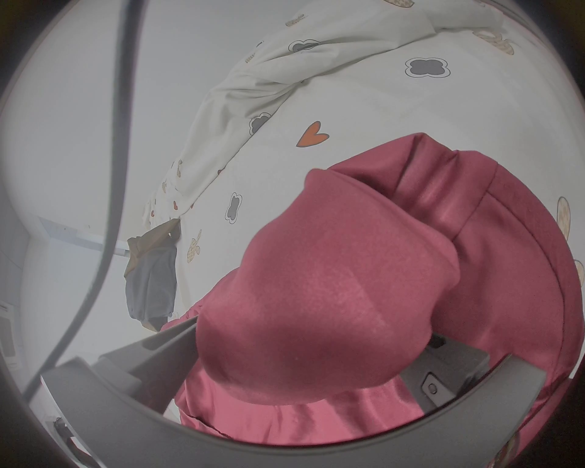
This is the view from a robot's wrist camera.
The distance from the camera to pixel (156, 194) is 781 mm.
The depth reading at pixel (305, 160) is 143 mm.
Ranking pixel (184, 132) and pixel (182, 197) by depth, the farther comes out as pixel (184, 132).
